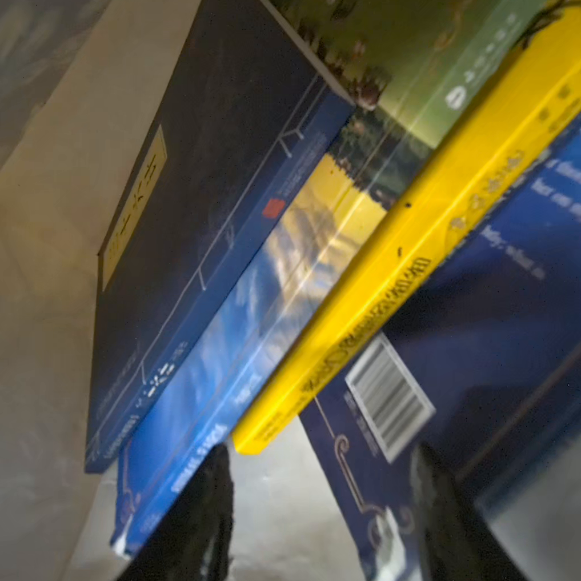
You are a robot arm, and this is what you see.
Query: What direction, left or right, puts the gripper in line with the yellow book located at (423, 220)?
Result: right
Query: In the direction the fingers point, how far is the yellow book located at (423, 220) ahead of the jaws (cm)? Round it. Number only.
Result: 2
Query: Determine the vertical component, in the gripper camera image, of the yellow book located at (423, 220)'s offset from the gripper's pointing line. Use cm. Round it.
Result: up 5
